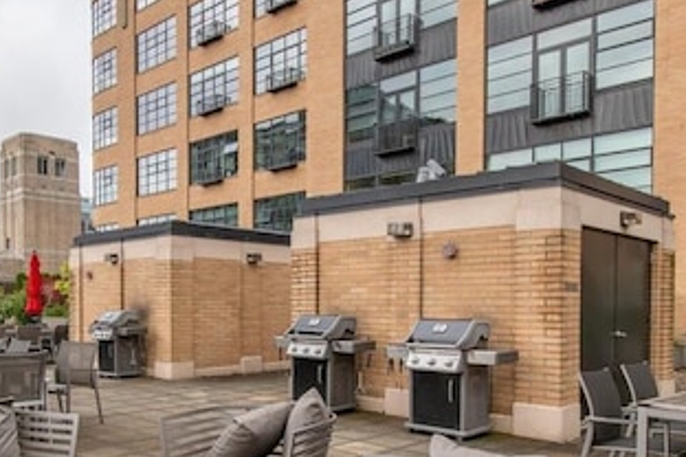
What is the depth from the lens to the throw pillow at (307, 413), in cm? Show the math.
Opposite edges: (286, 429), (334, 416)
Physical span across the view ≈ 29.7 cm
Span in pixels = √((334 − 286)² + (429 − 416)²) = 50 px
Focal length ≈ 640 px
Distance from the camera = focal length × physical span ÷ span in pixels = 640 × 29.7 ÷ 50 = 380.2 cm
